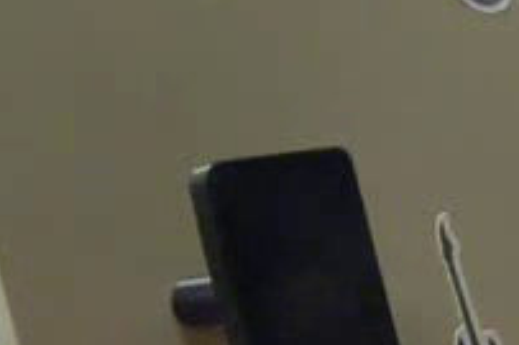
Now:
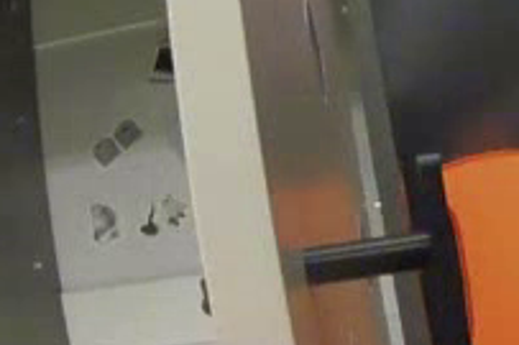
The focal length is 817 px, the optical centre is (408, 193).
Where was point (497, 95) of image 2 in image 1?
out of view
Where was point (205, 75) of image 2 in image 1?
moved
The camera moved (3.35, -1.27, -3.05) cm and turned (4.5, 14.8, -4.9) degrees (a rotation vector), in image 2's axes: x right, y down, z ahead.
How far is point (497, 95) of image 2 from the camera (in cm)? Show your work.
In image 1: out of view, so can't triangulate
Depth ≈ 40.2 cm
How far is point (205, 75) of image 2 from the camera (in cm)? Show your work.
In image 1: it moved, so can't triangulate
Depth ≈ 6.1 cm
